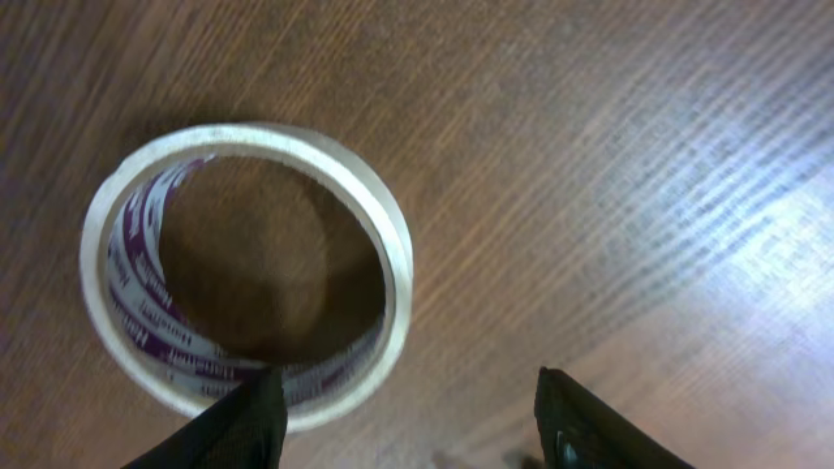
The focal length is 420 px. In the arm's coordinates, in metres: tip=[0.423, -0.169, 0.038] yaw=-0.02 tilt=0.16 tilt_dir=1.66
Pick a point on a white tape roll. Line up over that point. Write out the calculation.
White tape roll: pixel (172, 360)
Where the gripper would land: (414, 336)
Gap right in the picture: about -0.076 m
Gap up in the picture: about -0.015 m
Picture right, in the arm's axes = (cos(yaw), sin(yaw)) = (cos(-0.02), sin(-0.02)) = (1.000, -0.020)
Picture up, in the arm's axes = (-sin(yaw), cos(yaw)) = (0.020, 1.000)
Move = gap right * picture right + gap up * picture up = -0.076 * (1.000, -0.020) + (-0.015) * (0.020, 1.000) = (-0.076, -0.013) m
New position = tip + move = (0.423, -0.169) + (-0.076, -0.013) = (0.347, -0.182) m
Distance to move = sqrt((-0.076)^2 + (-0.013)^2) = 0.077 m
Lined up before moving (within 0.02 m)? 0.077 >= 0.02, so no
